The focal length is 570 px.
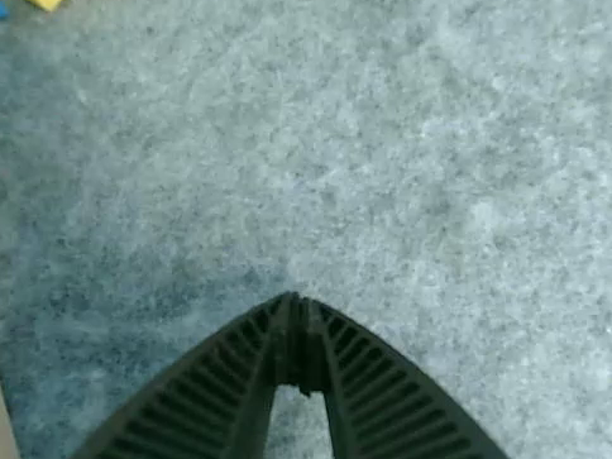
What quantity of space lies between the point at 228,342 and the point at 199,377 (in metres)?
0.011

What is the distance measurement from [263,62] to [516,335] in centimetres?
9.1

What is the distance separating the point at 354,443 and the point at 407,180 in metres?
0.070

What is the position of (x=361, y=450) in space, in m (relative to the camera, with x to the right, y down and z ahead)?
(0.008, 0.032, 0.084)

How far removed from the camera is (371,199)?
0.454ft

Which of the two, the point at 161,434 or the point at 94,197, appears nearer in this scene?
the point at 161,434

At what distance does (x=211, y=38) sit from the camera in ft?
0.477

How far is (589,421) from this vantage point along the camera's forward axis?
0.423ft

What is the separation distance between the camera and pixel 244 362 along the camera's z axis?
0.103m

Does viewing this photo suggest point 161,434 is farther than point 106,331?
No

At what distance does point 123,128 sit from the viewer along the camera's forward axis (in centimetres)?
14.5

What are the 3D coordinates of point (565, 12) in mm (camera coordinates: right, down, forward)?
(65, -54, 137)

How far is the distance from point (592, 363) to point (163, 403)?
0.096 meters

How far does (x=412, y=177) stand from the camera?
0.452 feet

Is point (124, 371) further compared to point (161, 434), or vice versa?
point (124, 371)

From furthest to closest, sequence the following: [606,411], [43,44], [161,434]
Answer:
[43,44]
[606,411]
[161,434]

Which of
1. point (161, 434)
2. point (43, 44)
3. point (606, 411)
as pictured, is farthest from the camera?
point (43, 44)

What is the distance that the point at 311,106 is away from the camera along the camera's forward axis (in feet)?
0.464

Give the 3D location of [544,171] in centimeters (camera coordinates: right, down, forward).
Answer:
(5.8, -1.4, 13.5)

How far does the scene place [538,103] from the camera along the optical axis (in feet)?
0.447

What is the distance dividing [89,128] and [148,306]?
1.86 inches

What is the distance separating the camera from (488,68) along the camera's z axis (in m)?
0.138
